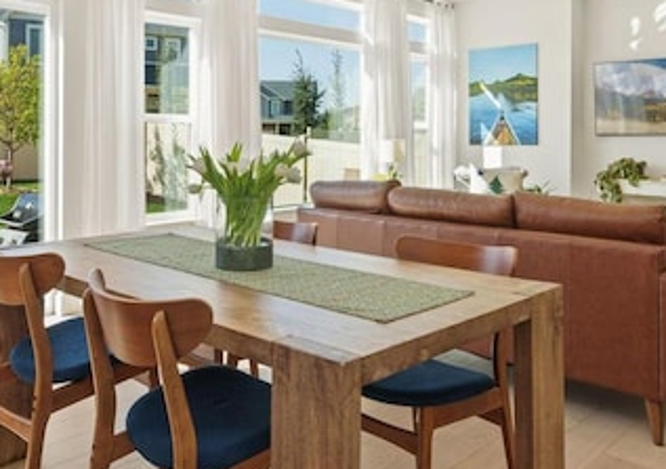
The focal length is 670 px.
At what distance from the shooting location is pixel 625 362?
2.73 meters

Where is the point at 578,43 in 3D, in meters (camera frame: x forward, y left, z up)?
(6.62, -2.45, 1.93)

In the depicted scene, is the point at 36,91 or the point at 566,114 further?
the point at 566,114

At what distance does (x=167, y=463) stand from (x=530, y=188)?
5901mm

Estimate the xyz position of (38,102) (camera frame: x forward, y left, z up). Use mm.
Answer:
(4134, 1894, 854)

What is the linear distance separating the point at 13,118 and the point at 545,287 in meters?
3.47

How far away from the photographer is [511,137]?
21.1 ft

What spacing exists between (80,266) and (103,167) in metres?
2.22

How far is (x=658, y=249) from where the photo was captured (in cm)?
264

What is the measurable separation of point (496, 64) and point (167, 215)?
13.4 feet

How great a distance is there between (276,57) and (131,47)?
1660 millimetres

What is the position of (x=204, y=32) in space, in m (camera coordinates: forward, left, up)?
(4.77, 0.95, 1.50)

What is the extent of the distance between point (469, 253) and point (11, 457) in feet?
5.77

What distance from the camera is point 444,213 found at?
10.7 feet

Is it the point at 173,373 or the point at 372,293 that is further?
the point at 372,293

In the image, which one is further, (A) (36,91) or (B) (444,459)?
(A) (36,91)

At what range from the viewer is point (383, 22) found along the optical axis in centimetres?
630

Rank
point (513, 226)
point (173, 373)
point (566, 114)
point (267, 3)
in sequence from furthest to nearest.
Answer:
point (566, 114)
point (267, 3)
point (513, 226)
point (173, 373)

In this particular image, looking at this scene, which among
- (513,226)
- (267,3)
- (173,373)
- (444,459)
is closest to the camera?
(173,373)

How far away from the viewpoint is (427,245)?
2.39 meters

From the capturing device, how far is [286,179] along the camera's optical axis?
2.16 m

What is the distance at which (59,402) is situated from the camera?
6.49 ft

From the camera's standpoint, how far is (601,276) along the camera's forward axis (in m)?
2.73
